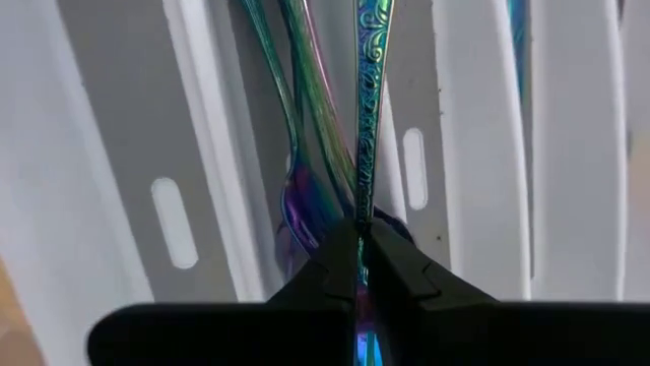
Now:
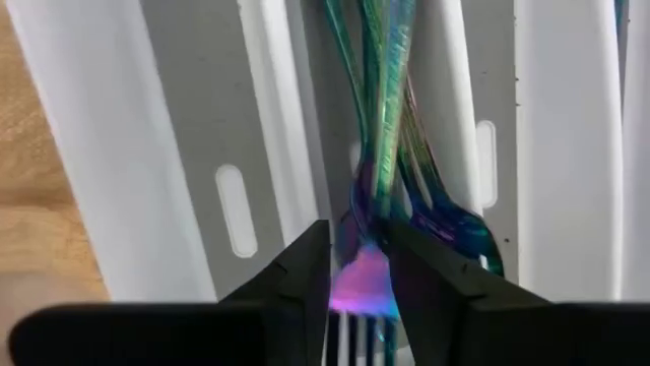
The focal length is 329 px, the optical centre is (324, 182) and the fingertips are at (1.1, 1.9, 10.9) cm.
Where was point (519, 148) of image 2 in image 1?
[445, 153]
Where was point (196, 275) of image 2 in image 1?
[132, 286]
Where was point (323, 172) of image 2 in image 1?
[261, 185]
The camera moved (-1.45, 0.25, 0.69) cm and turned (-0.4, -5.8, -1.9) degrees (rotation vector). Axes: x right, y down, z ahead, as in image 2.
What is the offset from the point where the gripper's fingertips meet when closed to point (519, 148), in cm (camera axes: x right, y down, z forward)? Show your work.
Match in image 1: (445, 153)
Lens distortion: small
With the camera's turn undone = (445, 153) rotated by (0.4, 5.8, 1.9) degrees = (485, 154)
Disparity in x = 485 - 519 = -34 px
Pixels from centre = 485 - 324 = 161 px
Depth = (focal length * move right - pixels from centre * move ahead) / disparity = (329 * (-1.45) - 161 * 0.69) / (-34) = (-477.05 - 111.09) / (-34) = -588.14 / (-34) = 17.3 cm
Right of the camera = (x - centre x) * depth / focal length = (519 - 324) * 17.3 / 329 = 10.3 cm
Down from the camera = (y - centre y) * depth / focal length = (148 - 182) * 17.3 / 329 = -1.8 cm
Offset = (right, down, depth) - fingertips = (10.3, -1.8, 17.3) - (1.1, 1.9, 10.9) = (9.2, -3.7, 6.4) cm
Between the fingers? no
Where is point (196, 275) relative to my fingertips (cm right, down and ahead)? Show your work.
Match in image 1: (132, 286)
Lens distortion: small
With the camera's turn undone = (132, 286) rotated by (0.4, 5.8, 1.9) degrees = (172, 273)
Disparity in x = 172 - 196 = -24 px
Pixels from centre = 172 - 324 = -152 px
Depth = (focal length * move right - pixels from centre * move ahead) / disparity = (329 * (-1.45) - (-152) * 0.69) / (-24) = (-477.05 - (-104.88)) / (-24) = -372.17 / (-24) = 15.5 cm
Right of the camera = (x - centre x) * depth / focal length = (196 - 324) * 15.5 / 329 = -6.0 cm
Down from the camera = (y - centre y) * depth / focal length = (275 - 182) * 15.5 / 329 = 4.4 cm
Offset = (right, down, depth) - fingertips = (-6.0, 4.4, 15.5) - (1.1, 1.9, 10.9) = (-7.1, 2.5, 4.6) cm
Between the fingers? no
